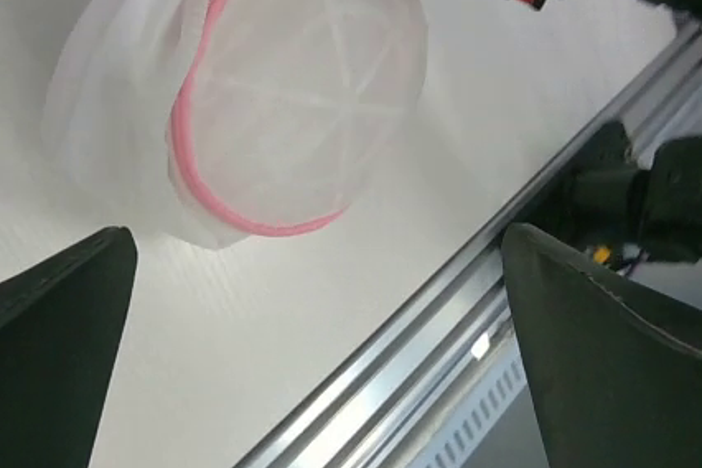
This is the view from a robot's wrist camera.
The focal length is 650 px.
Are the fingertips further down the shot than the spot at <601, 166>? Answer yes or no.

yes

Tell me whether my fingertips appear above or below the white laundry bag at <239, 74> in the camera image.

below

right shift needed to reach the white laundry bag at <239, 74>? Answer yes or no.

no

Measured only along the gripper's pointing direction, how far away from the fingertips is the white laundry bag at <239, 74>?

~11.1 centimeters

